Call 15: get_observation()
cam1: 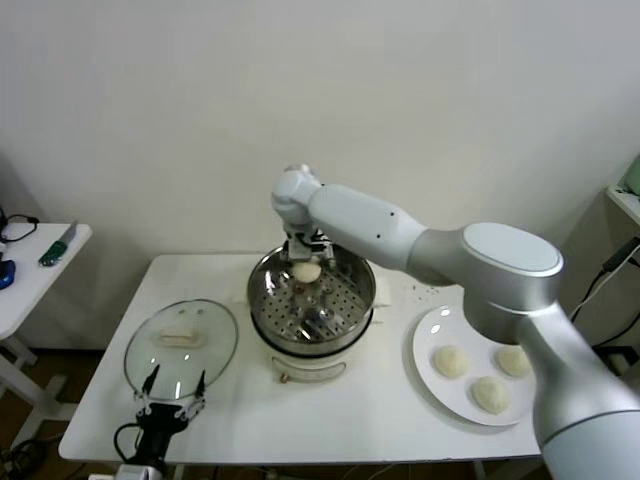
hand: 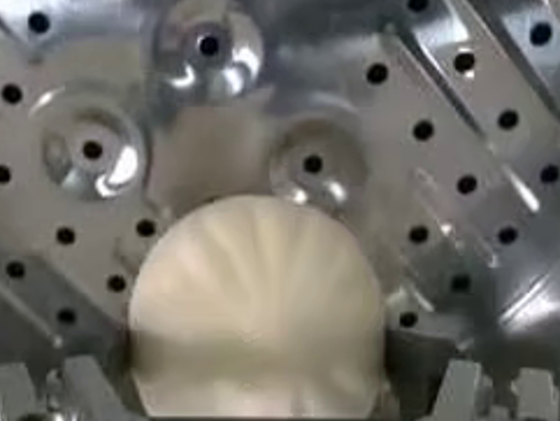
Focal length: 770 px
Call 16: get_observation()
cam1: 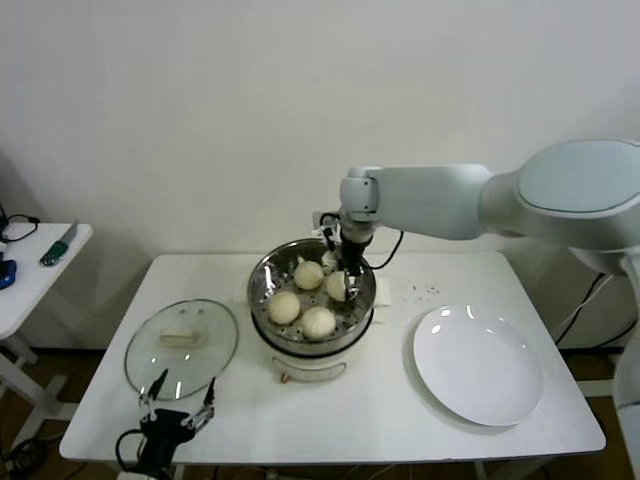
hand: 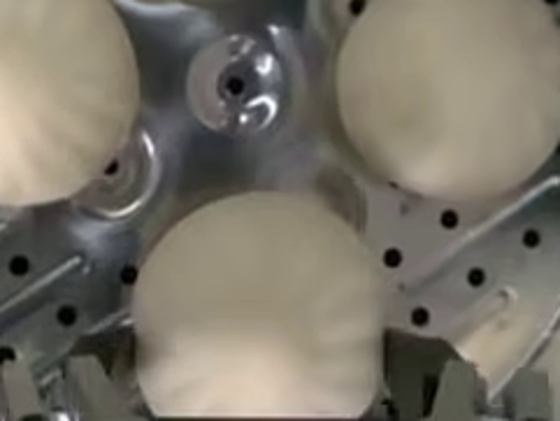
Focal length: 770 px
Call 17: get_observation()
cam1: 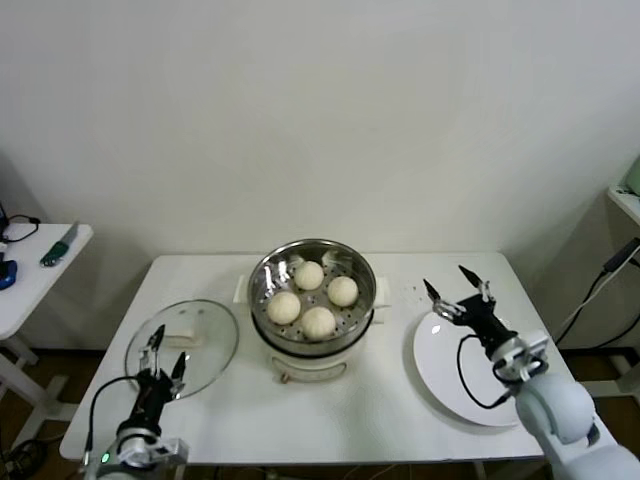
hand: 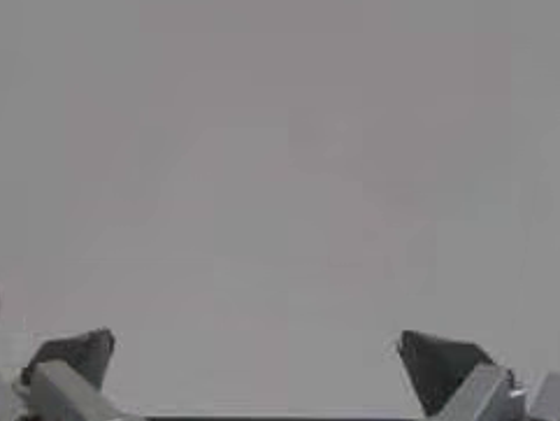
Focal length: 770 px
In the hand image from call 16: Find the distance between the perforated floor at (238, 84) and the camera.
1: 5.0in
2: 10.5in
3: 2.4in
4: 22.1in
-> 2
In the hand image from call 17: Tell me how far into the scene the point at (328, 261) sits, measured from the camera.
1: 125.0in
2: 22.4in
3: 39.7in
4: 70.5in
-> 2
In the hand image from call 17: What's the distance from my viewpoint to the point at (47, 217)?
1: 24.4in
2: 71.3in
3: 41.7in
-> 1
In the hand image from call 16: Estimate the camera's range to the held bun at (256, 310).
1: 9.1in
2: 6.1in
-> 1
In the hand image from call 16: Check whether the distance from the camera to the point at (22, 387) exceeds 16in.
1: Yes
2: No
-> 2
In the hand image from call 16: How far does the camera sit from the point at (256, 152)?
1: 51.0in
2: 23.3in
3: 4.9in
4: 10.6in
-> 4
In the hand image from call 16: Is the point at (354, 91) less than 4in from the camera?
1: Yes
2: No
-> 2
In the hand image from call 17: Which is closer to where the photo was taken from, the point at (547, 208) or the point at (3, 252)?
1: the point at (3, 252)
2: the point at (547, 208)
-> 2
